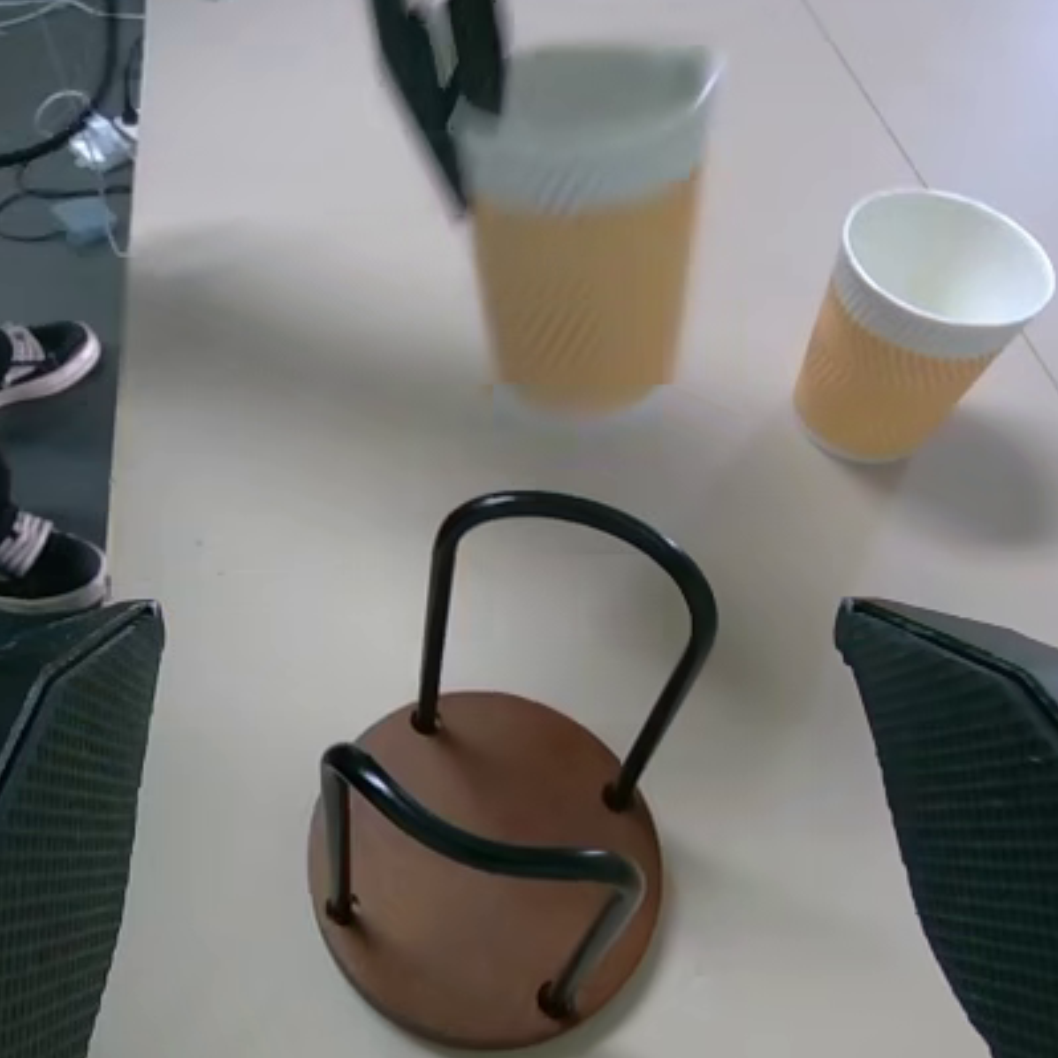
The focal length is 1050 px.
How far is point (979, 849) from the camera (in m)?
0.080
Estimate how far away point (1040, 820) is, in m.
0.072
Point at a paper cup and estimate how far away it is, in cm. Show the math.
Location: (942, 279)
Endpoints: (837, 264), (972, 380)
Size in pixels = √((972 - 837)² + (380 - 264)²) = 178 px
Actual size ≈ 6.4 cm
Distance from the camera = focal length · actual size / size in pixels = 1050 · 6.4 / 178 = 37.8 cm
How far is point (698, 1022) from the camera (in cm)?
29.0
